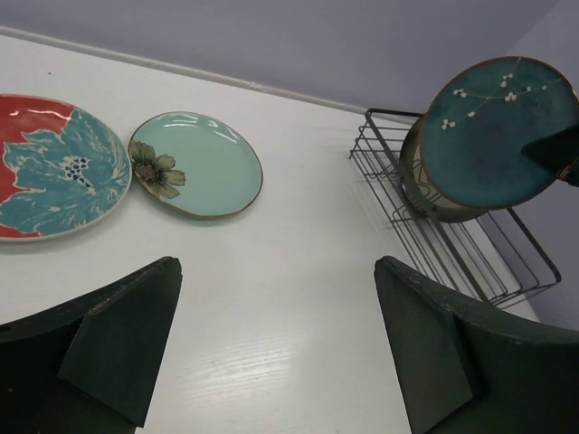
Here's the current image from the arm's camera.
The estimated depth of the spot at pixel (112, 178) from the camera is 0.446 m.
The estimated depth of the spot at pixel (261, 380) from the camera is 0.409 m.
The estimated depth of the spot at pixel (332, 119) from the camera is 0.780 m.
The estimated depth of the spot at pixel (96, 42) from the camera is 0.586 m.
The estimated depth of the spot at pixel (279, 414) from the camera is 0.396 m.
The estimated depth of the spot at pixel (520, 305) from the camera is 0.722 m.
